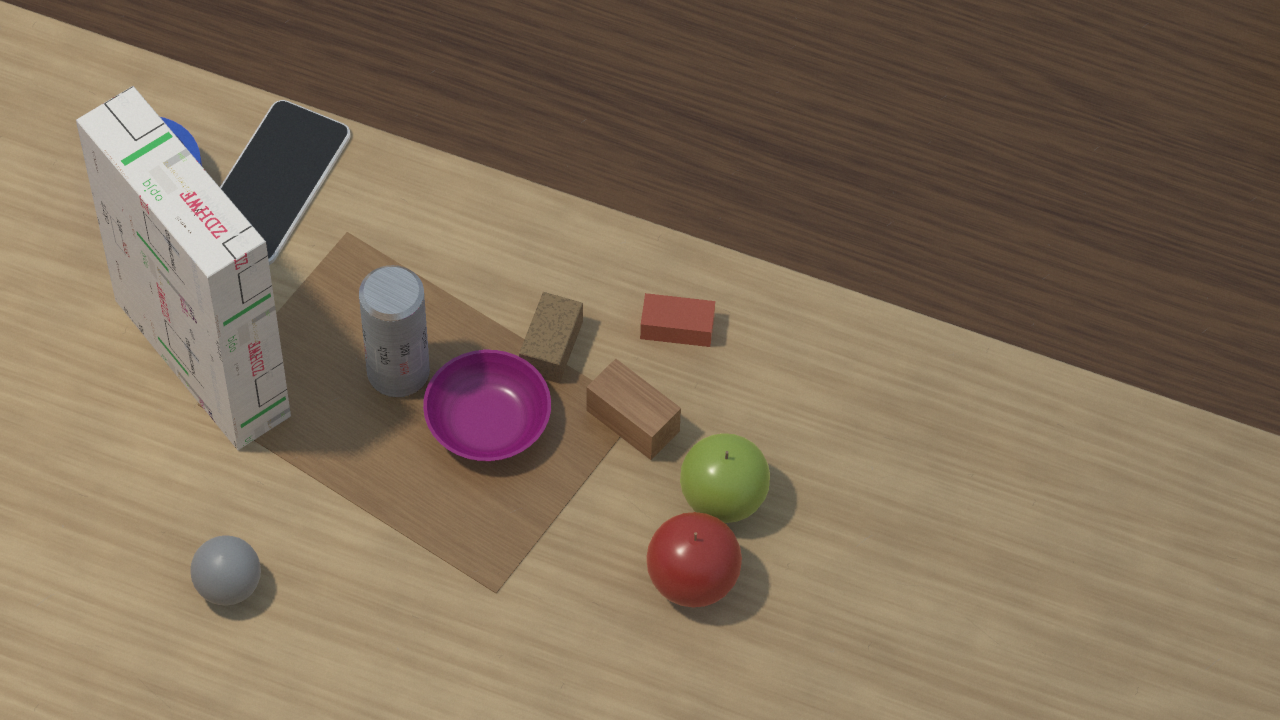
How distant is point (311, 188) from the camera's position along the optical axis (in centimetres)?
307.1

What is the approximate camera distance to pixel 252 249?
2.72 metres

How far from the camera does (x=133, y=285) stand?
9.611 feet

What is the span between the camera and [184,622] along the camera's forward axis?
112.91 inches

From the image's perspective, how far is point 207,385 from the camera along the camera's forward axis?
2.91m

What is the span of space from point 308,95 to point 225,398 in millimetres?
1112

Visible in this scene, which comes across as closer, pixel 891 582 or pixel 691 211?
pixel 891 582

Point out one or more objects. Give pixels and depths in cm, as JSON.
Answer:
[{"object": "box", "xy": [186, 266], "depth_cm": 274.4}, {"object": "block", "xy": [677, 320], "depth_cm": 299.0}]

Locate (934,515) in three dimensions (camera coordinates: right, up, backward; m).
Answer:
(0.244, -0.129, -2.928)

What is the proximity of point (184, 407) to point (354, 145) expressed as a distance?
297mm

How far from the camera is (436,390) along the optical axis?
2.96 meters

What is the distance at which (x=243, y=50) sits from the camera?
3971 mm

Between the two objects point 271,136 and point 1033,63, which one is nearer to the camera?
point 271,136

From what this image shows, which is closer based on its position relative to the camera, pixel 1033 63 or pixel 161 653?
pixel 161 653

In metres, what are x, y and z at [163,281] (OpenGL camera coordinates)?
(-0.383, 0.063, -2.834)

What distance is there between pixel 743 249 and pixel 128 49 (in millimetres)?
913

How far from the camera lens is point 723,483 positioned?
112.91 inches

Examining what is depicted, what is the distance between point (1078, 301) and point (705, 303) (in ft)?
3.03
